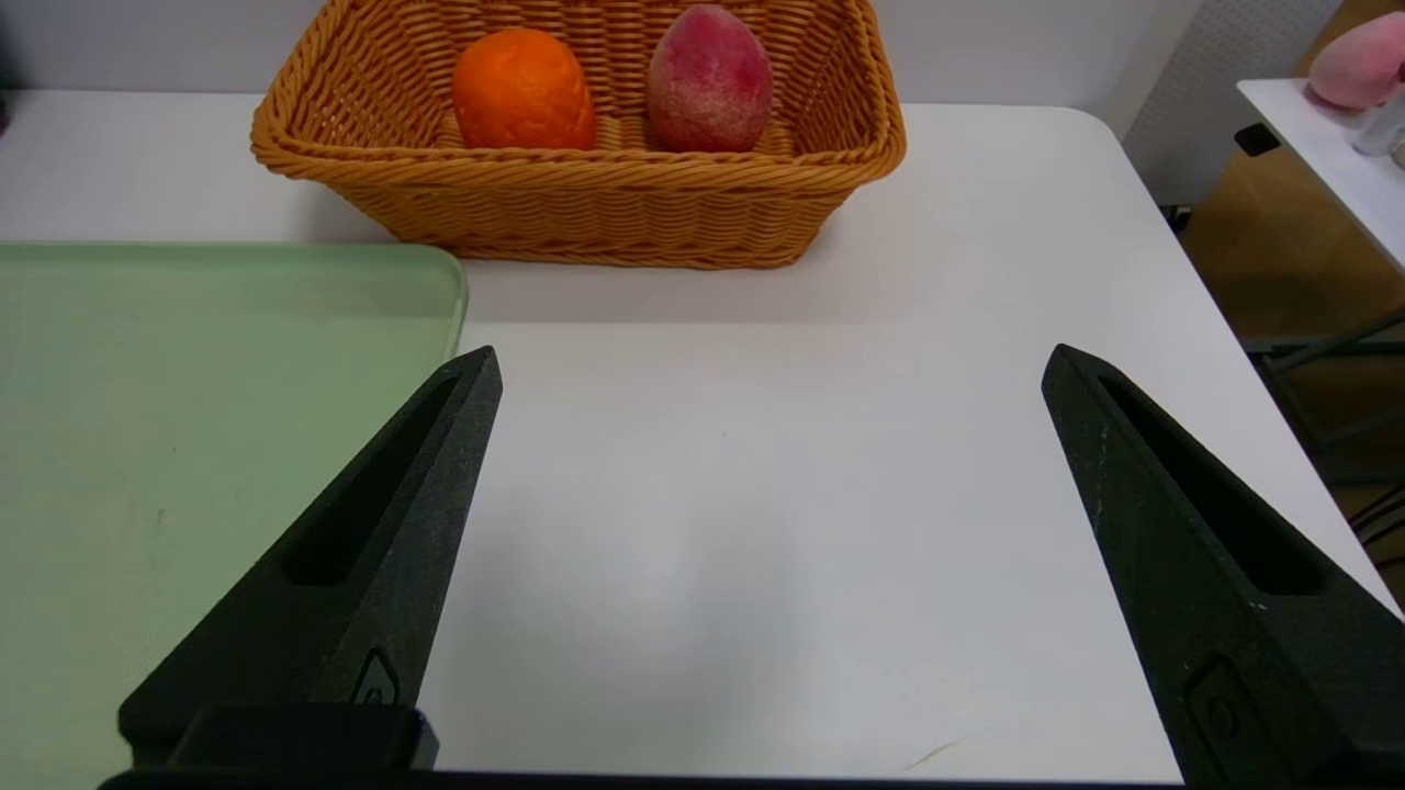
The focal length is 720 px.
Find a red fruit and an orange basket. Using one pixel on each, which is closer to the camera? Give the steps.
Red fruit: pixel (709, 67), depth: about 37.8 cm
Orange basket: pixel (627, 204), depth: about 33.7 cm
Comparison: 33.7 < 37.8
Closer to the camera: orange basket
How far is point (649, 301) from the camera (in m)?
0.38
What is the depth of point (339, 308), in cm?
36.4
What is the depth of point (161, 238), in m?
0.40
